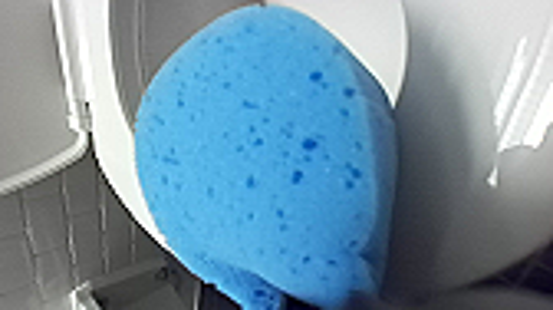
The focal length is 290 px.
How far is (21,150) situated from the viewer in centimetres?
35.6

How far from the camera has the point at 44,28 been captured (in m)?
0.341

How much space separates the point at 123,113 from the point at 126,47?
7.8 centimetres

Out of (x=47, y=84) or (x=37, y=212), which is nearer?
(x=47, y=84)

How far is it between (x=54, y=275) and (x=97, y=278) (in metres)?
0.126

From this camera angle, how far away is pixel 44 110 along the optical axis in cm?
36.2

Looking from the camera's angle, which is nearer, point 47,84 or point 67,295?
point 47,84

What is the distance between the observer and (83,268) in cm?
80.0

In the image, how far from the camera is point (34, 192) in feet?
2.089

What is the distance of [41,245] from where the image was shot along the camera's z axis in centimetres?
68.9

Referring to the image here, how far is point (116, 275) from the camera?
882 millimetres

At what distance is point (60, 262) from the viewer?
74.3 centimetres

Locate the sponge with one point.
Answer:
(264,156)

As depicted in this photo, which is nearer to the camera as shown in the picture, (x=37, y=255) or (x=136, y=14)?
(x=136, y=14)

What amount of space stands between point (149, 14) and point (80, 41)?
0.287 ft

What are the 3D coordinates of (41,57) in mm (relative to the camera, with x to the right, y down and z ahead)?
(-277, -121, 347)

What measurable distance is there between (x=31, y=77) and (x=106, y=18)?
0.133 m

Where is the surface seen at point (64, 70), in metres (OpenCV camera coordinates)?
(-0.255, -0.108, 0.356)
